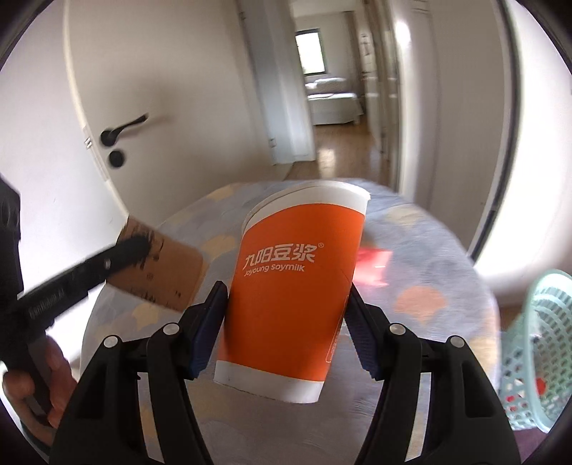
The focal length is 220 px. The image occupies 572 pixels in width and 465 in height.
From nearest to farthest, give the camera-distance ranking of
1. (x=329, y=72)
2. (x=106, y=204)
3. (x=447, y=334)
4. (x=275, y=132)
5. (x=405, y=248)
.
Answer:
1. (x=447, y=334)
2. (x=405, y=248)
3. (x=106, y=204)
4. (x=275, y=132)
5. (x=329, y=72)

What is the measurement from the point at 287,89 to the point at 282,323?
2.31 m

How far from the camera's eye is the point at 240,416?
0.14 metres

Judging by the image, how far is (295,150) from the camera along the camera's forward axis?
7.641 feet

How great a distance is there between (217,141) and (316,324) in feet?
2.95

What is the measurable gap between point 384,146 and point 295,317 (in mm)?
2502

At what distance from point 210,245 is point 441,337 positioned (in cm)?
31.6

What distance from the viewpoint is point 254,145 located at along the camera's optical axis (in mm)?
1115

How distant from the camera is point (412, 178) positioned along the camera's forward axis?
990mm

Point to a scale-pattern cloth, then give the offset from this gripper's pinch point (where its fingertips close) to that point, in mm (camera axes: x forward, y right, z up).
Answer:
[429,286], offset (61, 150, -20)

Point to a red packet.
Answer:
(371,266)

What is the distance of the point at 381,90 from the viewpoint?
5.624ft

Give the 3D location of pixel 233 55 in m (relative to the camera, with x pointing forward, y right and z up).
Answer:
(0.788, -0.247, 0.856)

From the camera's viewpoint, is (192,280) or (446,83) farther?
(446,83)

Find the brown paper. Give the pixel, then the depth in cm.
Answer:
(168, 272), 15.3 cm

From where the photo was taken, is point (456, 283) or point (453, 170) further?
point (453, 170)

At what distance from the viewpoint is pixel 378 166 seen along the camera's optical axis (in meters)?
2.04

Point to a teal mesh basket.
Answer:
(532,350)

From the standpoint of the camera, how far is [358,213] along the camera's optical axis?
0.11 m

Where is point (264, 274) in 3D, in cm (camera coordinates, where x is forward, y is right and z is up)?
(10.1, -1.0, -1.9)

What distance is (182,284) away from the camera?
0.16 m
